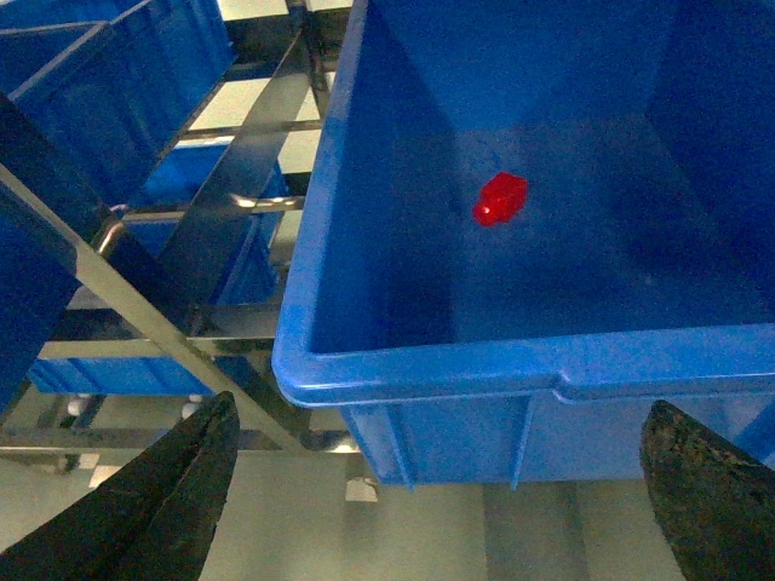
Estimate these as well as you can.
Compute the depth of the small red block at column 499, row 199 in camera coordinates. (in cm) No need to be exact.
49 cm
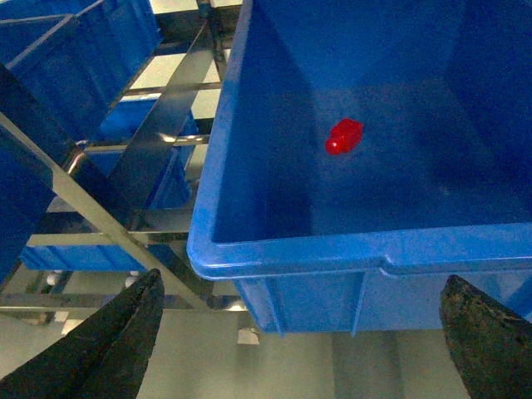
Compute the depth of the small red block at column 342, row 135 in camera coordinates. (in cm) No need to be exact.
49 cm
